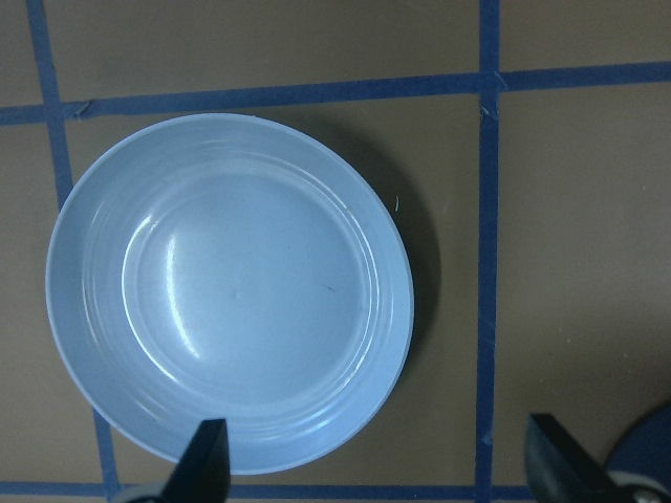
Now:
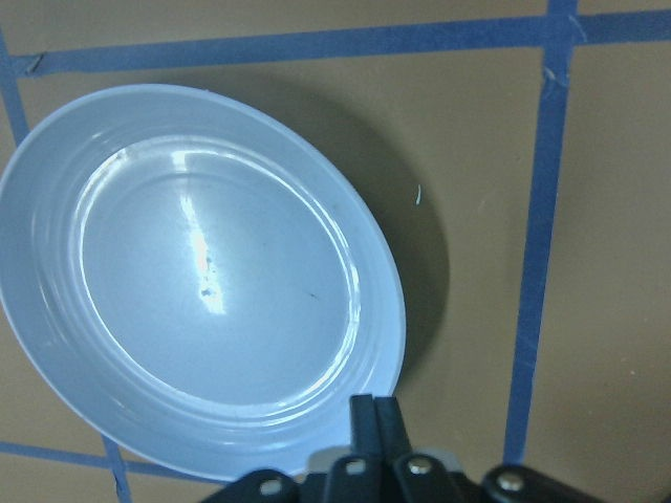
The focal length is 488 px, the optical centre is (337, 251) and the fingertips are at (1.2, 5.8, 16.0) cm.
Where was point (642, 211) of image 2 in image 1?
[558, 208]
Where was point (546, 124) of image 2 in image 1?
[486, 147]
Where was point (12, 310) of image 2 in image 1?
[59, 333]
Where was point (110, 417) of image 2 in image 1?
[143, 426]
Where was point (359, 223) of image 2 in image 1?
[369, 220]
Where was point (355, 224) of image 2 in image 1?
[365, 222]
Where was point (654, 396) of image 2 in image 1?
[587, 360]
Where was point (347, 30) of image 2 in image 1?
[341, 83]
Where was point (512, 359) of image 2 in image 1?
[476, 338]
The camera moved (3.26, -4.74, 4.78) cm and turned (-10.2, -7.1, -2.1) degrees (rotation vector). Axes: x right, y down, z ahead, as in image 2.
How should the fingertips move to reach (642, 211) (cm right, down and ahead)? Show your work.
Same point in image 1: (558, 208)
Lens distortion: small
Without the rotation = (558, 208) rotated by (10.2, 7.1, 2.1) degrees = (648, 122)
Shift in y = 122 - 211 = -89 px
Pixels from centre = 122 - 251 = -129 px
Depth = (focal length · move down - pixels from centre · move ahead) / shift = (488 · (-4.74) - (-129) · 4.78) / (-89) = (-2313.12 - (-616.62)) / (-89) = -1696.5 / (-89) = 19.1 cm
Right of the camera = (x - centre x) · depth / focal length = (642 - 337) · 19.1 / 488 = 11.9 cm
Down from the camera = (y - centre y) · depth / focal length = (211 - 251) · 19.1 / 488 = -1.6 cm
Offset = (right, down, depth) - fingertips = (11.9, -1.6, 19.1) - (1.2, 5.8, 16.0) = (10.7, -7.4, 3.1) cm
Between the fingers? no
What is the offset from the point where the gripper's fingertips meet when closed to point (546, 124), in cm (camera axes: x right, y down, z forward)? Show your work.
Same point in image 1: (486, 147)
Lens distortion: small
Without the rotation = (486, 147) rotated by (10.2, 7.1, 2.1) degrees = (572, 51)
Shift in y = 51 - 124 = -73 px
Pixels from centre = 51 - 251 = -200 px
Depth = (focal length · move down - pixels from centre · move ahead) / shift = (488 · (-4.74) - (-200) · 4.78) / (-73) = (-2313.12 - (-956)) / (-73) = -1357.12 / (-73) = 18.6 cm
Right of the camera = (x - centre x) · depth / focal length = (546 - 337) · 18.6 / 488 = 8.0 cm
Down from the camera = (y - centre y) · depth / focal length = (124 - 251) · 18.6 / 488 = -4.8 cm
Offset = (right, down, depth) - fingertips = (8.0, -4.8, 18.6) - (1.2, 5.8, 16.0) = (6.8, -10.6, 2.6) cm
Between the fingers? no
